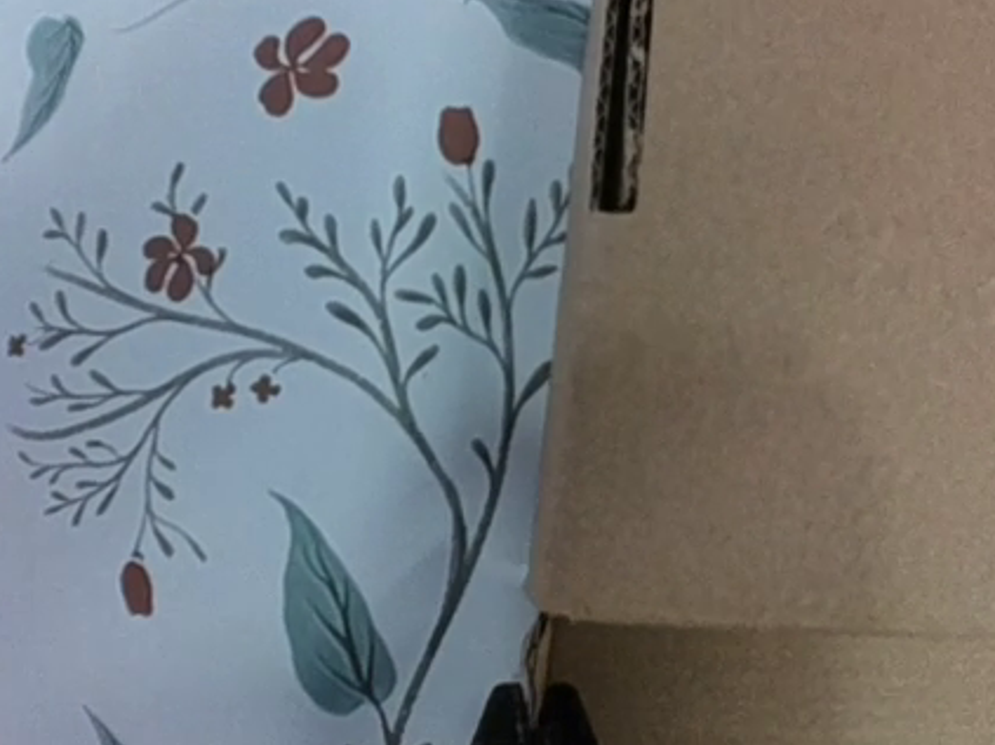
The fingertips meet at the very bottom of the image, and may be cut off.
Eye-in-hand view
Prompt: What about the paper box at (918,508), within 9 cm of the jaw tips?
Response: yes

